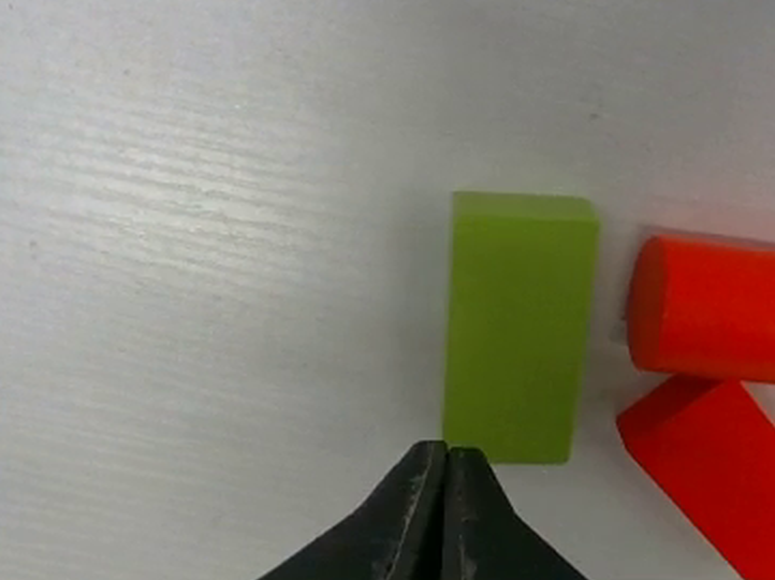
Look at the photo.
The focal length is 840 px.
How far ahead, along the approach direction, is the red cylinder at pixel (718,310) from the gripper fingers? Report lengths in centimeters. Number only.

1.5

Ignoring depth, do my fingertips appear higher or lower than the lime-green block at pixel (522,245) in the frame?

lower

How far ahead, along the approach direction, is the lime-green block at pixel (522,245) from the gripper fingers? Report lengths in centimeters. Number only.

2.4

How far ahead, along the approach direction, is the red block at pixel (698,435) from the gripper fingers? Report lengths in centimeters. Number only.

1.1

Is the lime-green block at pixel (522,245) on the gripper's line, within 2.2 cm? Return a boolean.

false

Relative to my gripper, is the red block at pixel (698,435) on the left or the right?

right

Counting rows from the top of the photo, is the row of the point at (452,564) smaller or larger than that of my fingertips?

larger

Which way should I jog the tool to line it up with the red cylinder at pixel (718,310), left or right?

right

